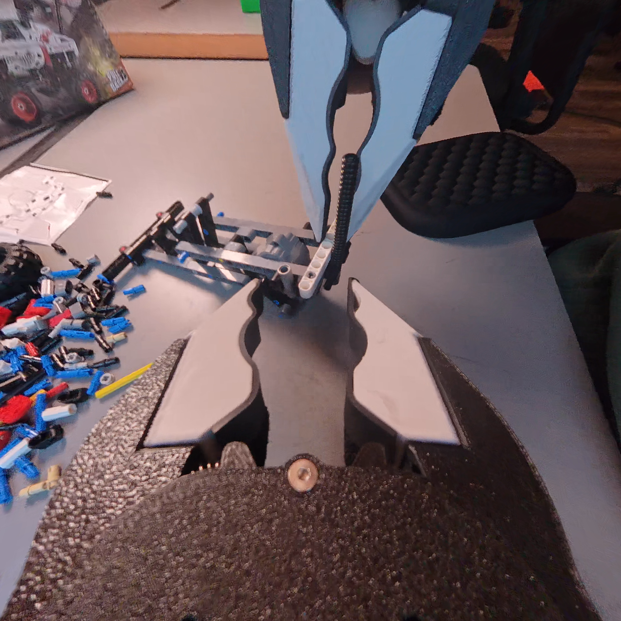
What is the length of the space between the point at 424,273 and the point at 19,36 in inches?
21.87

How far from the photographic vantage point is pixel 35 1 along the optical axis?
0.317 m

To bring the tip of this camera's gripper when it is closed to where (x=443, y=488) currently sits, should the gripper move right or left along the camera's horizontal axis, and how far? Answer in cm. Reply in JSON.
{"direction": "right", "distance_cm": 2.6}

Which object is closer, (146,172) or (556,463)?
(556,463)

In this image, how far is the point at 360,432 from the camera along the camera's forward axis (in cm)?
7.3

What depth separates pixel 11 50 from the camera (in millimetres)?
320

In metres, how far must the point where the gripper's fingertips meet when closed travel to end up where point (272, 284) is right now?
0.026

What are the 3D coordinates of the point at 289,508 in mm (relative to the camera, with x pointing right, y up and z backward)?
(-4, -36, -48)

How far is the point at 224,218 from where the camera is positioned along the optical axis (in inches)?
8.11

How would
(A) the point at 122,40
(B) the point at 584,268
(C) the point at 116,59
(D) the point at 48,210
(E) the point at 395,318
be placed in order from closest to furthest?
(E) the point at 395,318
(B) the point at 584,268
(D) the point at 48,210
(C) the point at 116,59
(A) the point at 122,40

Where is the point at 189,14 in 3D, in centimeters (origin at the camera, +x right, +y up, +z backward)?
(-24.5, 60.2, -52.9)

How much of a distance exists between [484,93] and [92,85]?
1.902 ft

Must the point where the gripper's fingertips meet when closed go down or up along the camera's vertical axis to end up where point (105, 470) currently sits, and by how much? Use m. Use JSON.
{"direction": "down", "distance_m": 0.049}

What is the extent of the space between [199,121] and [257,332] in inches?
16.09

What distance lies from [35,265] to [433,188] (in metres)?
0.364

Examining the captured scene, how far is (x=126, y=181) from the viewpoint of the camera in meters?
0.305

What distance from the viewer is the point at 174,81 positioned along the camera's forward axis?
0.445 meters

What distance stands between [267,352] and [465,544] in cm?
15.8

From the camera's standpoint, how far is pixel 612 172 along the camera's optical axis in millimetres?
1368

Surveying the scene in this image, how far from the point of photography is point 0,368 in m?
0.184

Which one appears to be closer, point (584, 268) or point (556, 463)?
point (556, 463)

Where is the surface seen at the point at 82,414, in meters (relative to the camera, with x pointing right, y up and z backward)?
(-0.152, -0.069, -0.174)

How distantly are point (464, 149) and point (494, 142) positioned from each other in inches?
1.46

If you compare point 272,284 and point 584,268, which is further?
point 584,268

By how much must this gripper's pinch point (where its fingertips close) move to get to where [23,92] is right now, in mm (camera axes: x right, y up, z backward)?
(-377, 272, -190)

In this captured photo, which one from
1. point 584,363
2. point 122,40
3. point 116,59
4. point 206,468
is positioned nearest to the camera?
point 206,468

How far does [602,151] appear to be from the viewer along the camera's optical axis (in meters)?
1.468
